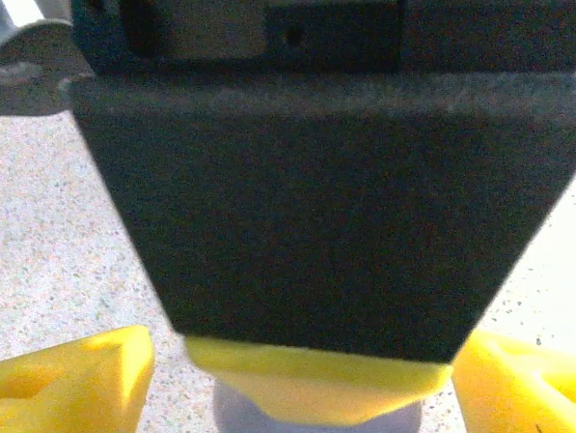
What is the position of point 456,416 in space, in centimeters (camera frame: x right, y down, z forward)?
(10.3, 12.2, 22.8)

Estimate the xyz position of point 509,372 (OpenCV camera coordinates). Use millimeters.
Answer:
(39, 28, 66)

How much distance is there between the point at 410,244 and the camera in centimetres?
4.0

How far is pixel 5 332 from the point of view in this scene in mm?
326

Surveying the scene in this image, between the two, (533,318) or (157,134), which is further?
(533,318)

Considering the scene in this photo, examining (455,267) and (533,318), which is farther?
(533,318)

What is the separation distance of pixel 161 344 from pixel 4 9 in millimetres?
261

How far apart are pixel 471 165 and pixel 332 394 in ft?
0.130

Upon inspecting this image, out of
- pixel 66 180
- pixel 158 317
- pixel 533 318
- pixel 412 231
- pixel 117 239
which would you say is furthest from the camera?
pixel 66 180

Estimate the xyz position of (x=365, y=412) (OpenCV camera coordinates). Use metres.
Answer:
(0.013, 0.034, 0.065)

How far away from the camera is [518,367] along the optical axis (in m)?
0.067

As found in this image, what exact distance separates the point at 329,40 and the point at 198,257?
0.030 m

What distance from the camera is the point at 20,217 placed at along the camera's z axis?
363 mm

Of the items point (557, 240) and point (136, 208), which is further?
point (557, 240)

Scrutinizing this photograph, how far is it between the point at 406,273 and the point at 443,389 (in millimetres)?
233

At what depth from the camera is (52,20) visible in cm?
7.6

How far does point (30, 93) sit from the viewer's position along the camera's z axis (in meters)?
0.104

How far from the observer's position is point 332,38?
0.040m

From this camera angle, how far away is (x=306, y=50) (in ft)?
0.136

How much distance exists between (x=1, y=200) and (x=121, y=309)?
0.190 meters

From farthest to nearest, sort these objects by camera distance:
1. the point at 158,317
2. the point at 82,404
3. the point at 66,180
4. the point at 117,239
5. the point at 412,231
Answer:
1. the point at 66,180
2. the point at 117,239
3. the point at 158,317
4. the point at 82,404
5. the point at 412,231

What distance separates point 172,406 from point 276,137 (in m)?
0.286

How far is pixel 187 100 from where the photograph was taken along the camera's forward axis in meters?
0.039
